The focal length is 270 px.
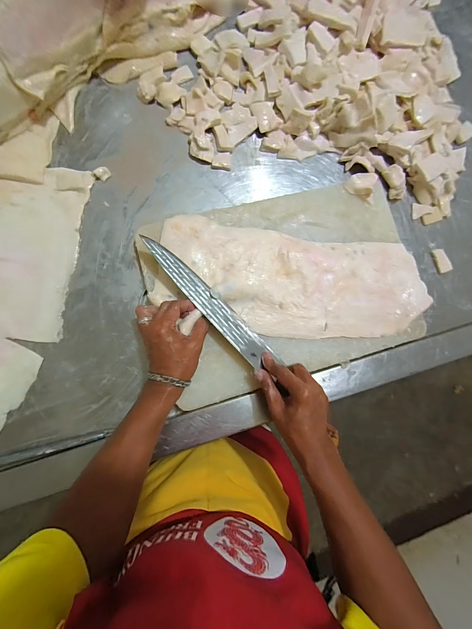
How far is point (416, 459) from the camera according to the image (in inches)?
49.45

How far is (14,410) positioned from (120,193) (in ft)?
1.199

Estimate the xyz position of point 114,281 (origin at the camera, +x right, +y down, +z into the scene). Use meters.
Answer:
(-0.193, -0.052, 0.431)

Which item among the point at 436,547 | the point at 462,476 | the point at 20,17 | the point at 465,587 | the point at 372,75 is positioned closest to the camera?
the point at 20,17

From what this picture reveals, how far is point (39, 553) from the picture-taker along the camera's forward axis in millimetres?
237

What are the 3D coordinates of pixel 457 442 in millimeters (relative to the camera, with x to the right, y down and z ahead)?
(1063, 617, 1297)

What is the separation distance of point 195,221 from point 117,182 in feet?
0.492

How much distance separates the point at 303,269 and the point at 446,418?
1.380 m

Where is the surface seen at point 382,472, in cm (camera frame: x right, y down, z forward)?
(67.8, 72.8, 124.6)

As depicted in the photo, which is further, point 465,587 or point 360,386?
point 465,587

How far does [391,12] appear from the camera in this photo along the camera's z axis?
0.480 meters

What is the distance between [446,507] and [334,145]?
61.34 inches

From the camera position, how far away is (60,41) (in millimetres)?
376

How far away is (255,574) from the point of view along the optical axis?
245 millimetres

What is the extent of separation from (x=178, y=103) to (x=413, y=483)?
164.8 cm

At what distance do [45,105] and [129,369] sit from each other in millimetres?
434

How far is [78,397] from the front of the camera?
1.330ft

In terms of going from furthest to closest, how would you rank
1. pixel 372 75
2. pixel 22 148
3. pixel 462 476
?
pixel 462 476
pixel 372 75
pixel 22 148

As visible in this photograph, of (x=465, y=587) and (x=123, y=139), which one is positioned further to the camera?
(x=465, y=587)

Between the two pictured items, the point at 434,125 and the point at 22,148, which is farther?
the point at 434,125

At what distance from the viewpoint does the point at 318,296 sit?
1.450 ft

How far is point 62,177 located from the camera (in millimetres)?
423

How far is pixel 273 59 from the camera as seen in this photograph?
1.525 ft
